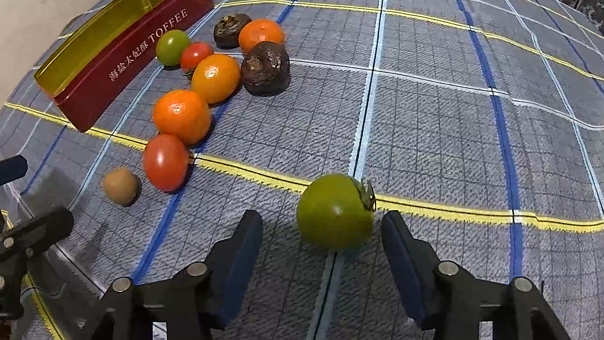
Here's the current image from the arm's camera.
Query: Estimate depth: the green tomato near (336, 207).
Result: 0.111 m
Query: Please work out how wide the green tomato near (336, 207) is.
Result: 0.034 m
